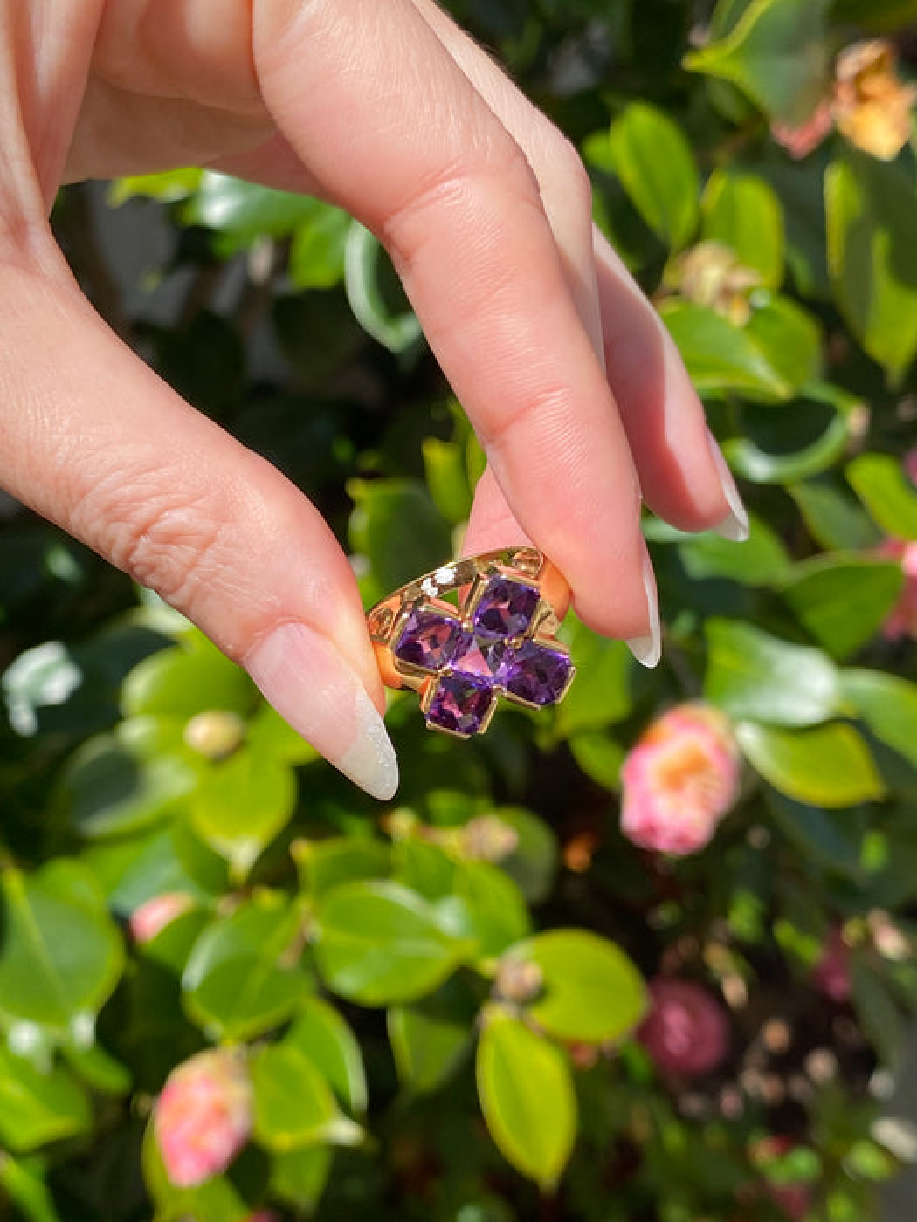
(1) The pink flower near (680, 781) to the green leaf near (526, 1097), how far?
[a] 387 millimetres [b] 216 millimetres [c] 120 millimetres [d] 67 millimetres
Solution: c
(2) By what amount is pixel (867, 74) deeper than pixel (704, 493)?
[a] 102 millimetres [b] 203 millimetres [c] 403 millimetres [d] 51 millimetres
Solution: a
(3) how far away is the pink flower near (680, 781) from the camera in this shot
[a] 1254 millimetres [b] 624 millimetres
Solution: b
(4) Please give distance of pixel (851, 264) from pixel (704, 493).
[a] 277 millimetres [b] 138 millimetres
Solution: b
